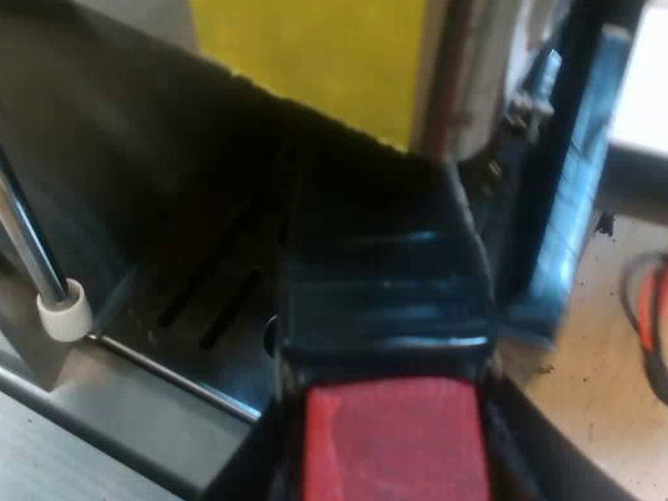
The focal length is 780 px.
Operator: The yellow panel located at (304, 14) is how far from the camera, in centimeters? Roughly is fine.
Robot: It's about 7 centimeters away.
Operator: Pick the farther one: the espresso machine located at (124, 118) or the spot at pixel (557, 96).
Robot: That's the espresso machine located at (124, 118).
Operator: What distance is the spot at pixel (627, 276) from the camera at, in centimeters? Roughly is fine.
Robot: 34 centimeters or so.
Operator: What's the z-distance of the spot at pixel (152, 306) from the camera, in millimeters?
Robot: About 256 millimeters.
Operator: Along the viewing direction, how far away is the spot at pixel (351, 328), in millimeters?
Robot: 89 millimeters, roughly.
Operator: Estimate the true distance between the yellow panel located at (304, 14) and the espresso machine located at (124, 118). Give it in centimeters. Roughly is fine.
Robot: ~16 centimeters
